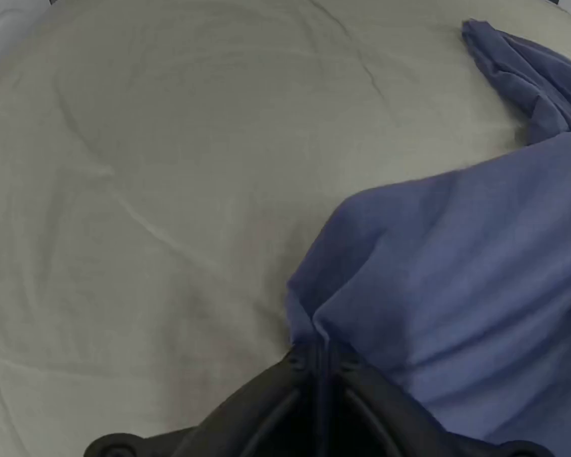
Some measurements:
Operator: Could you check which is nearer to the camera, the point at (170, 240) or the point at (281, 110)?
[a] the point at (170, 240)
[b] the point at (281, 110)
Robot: [a]
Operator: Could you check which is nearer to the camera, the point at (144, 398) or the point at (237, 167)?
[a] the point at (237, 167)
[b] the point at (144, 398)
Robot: [b]
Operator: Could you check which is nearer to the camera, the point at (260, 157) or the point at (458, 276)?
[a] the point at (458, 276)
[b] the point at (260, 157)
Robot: [a]
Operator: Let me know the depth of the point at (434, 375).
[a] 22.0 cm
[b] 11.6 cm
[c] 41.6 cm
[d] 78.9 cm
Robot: [b]
